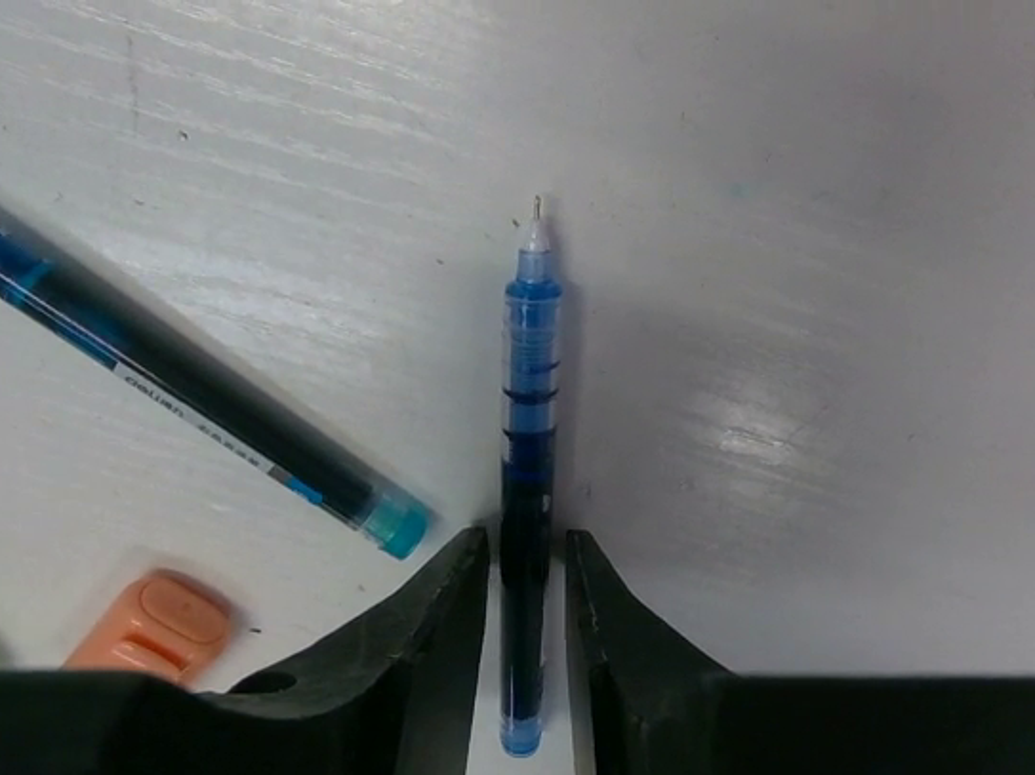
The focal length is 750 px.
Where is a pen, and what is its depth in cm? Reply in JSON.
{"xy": [84, 309], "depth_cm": 11.8}
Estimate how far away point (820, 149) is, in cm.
10.9
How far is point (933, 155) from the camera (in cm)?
10.9
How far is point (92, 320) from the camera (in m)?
0.12
